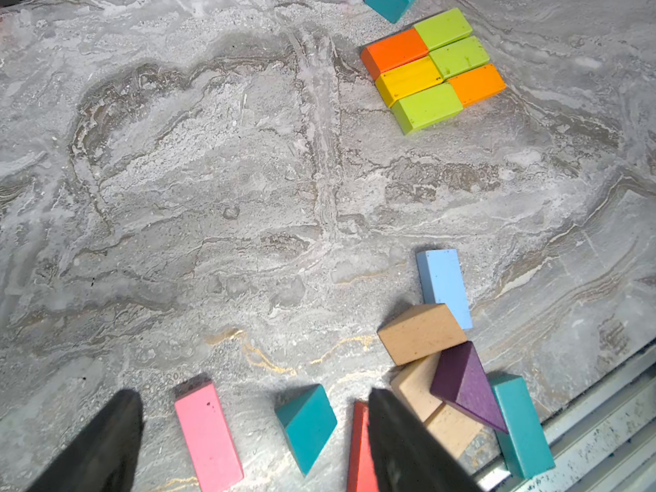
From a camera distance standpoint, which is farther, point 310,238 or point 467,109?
point 467,109

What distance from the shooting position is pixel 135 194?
255mm

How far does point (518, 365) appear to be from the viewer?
1.097 ft

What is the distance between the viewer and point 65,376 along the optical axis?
0.721 feet

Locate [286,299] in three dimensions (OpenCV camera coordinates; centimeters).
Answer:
(-3.5, 4.0, 28.1)

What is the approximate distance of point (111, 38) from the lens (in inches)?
10.55

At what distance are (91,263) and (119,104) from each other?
0.130 meters

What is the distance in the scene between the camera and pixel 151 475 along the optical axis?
230 millimetres

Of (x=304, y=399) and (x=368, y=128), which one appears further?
(x=368, y=128)

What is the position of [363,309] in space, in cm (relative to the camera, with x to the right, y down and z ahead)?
(2.5, 4.7, 30.0)

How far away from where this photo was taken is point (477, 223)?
350mm

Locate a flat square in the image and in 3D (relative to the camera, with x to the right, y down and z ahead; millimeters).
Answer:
(432,68), at (98, -161, 349)

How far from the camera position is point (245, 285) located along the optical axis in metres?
0.272

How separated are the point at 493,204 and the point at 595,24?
27.0 centimetres

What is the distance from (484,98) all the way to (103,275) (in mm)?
376

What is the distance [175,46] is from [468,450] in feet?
1.313

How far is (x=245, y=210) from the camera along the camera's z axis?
28.2cm

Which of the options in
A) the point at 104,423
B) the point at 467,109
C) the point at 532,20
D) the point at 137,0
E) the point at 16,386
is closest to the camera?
the point at 104,423
